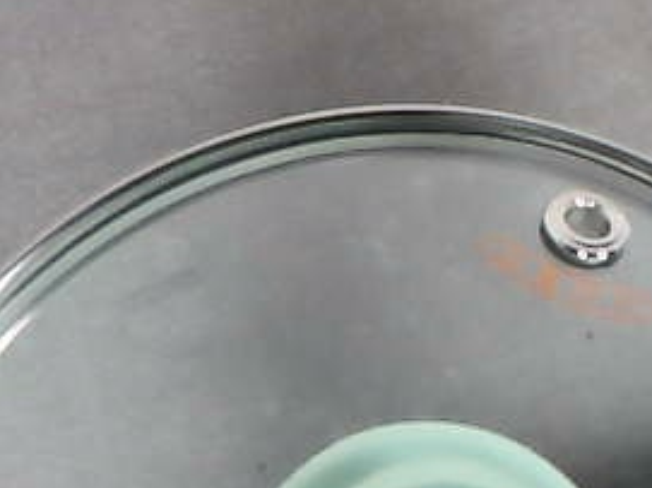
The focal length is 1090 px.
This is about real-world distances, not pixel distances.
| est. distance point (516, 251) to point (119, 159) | 30 centimeters |
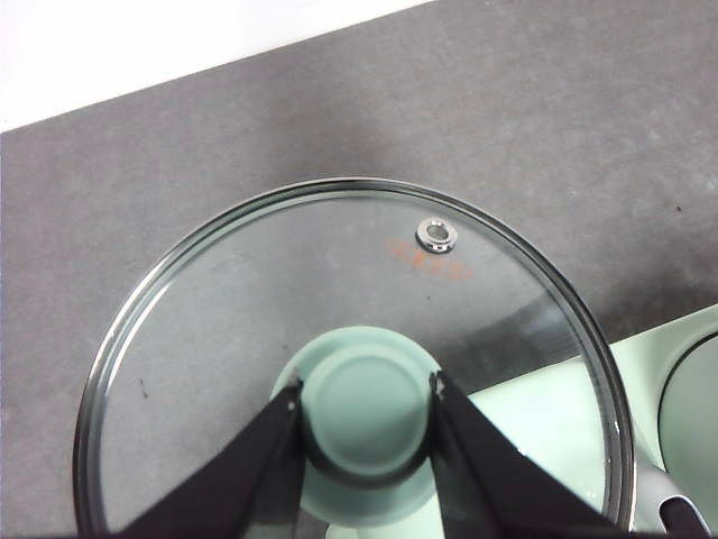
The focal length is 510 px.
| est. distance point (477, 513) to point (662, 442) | 29 centimeters |
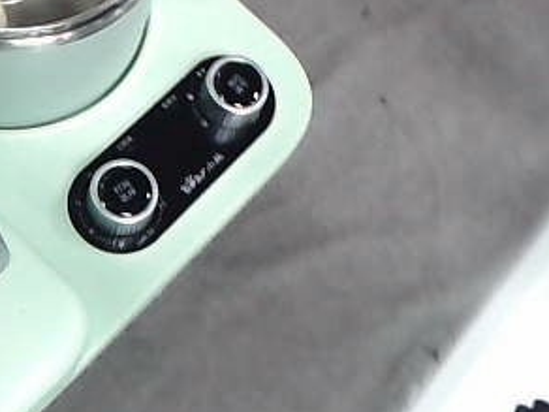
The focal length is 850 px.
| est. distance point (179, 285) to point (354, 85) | 17 centimeters |
